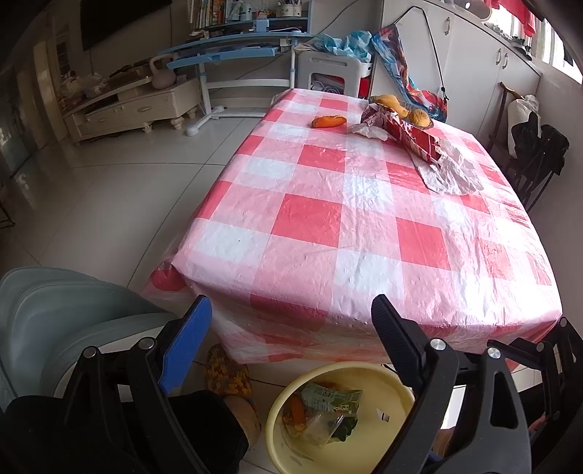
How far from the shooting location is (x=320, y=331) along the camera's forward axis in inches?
7.15

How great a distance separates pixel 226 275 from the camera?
0.16m

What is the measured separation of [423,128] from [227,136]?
3.556ft

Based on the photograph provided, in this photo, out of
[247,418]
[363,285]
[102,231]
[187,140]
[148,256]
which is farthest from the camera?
[187,140]

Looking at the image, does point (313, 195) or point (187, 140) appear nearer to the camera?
point (313, 195)

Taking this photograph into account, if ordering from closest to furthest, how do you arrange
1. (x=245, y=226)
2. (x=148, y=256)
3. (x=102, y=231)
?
(x=245, y=226) < (x=148, y=256) < (x=102, y=231)

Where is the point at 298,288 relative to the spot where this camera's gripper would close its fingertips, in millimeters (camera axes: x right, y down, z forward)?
(6, 2, 25)

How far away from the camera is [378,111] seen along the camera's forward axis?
27.9 cm

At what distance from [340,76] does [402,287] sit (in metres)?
1.18

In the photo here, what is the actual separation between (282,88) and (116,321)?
4.997 feet

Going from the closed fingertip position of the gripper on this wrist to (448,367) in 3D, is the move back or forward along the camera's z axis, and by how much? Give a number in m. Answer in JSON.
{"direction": "back", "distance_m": 0.078}

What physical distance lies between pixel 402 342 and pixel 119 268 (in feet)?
2.81

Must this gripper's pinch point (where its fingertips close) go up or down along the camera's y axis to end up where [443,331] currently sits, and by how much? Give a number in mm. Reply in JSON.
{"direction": "down", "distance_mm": 43}

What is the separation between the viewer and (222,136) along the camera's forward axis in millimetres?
1164

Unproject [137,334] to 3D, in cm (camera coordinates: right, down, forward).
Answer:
(-23.7, 15.2, 26.5)

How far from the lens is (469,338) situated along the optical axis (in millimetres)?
145

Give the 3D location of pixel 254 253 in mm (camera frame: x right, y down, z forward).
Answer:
(-27, 13, 172)

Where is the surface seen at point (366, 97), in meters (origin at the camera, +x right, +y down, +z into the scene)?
(0.436, -0.791, 1.043)

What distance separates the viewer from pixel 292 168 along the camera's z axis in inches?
9.68

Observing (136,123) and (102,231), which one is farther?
(136,123)

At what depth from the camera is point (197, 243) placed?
174 mm

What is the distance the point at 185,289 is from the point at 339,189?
18.1 centimetres

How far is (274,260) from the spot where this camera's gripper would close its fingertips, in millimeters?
44

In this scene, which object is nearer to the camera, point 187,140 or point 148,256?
point 148,256

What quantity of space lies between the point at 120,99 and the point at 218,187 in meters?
1.76

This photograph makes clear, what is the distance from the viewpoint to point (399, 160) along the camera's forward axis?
27.7cm

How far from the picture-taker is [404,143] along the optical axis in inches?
11.61
